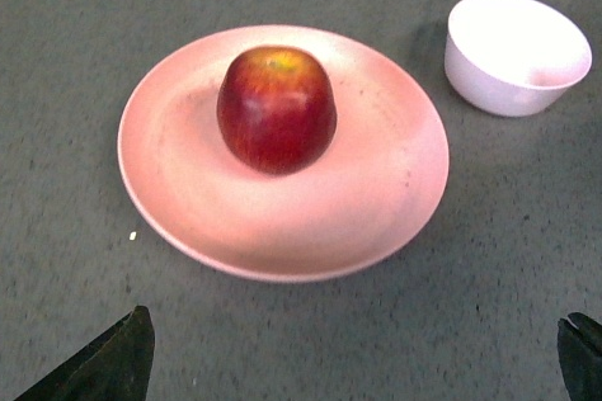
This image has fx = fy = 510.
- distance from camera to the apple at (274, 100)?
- 297 millimetres
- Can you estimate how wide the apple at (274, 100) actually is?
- 74 millimetres
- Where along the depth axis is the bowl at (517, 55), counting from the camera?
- 456 millimetres
